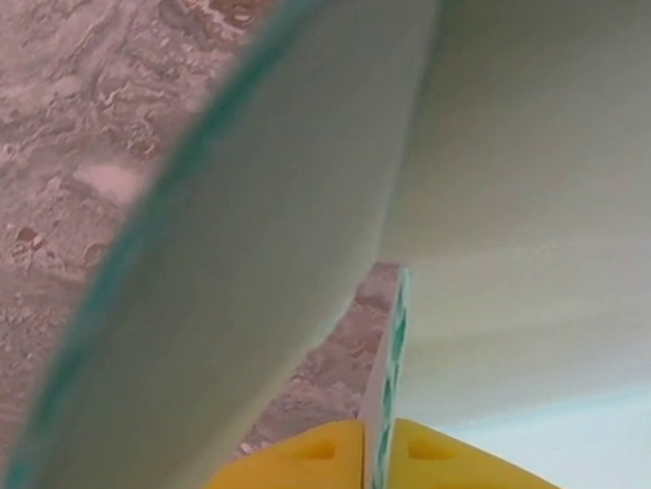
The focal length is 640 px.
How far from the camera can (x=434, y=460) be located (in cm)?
7.7

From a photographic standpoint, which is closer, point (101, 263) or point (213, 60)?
point (101, 263)

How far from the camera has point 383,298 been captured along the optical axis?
20.6 cm

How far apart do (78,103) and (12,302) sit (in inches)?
2.81

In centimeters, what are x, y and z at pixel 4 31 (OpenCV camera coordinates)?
(-11.5, -7.6, 23.0)

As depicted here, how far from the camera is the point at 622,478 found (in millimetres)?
132

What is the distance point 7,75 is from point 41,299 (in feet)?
0.273

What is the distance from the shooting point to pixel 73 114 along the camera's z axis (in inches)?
8.69

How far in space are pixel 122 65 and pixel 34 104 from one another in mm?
32

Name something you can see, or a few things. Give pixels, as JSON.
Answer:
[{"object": "thin upright card wall", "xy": [390, 350]}]

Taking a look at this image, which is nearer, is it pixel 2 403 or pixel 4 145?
pixel 2 403

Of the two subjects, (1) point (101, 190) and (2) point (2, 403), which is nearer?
(2) point (2, 403)

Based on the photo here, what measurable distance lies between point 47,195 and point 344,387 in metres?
0.114

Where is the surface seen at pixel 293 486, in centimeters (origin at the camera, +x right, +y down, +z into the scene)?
(-0.4, 2.7, 7.2)

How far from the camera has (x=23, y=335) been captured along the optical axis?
195mm

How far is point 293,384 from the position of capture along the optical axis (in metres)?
0.196

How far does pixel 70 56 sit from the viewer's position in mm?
228

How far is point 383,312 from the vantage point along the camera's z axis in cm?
20.4
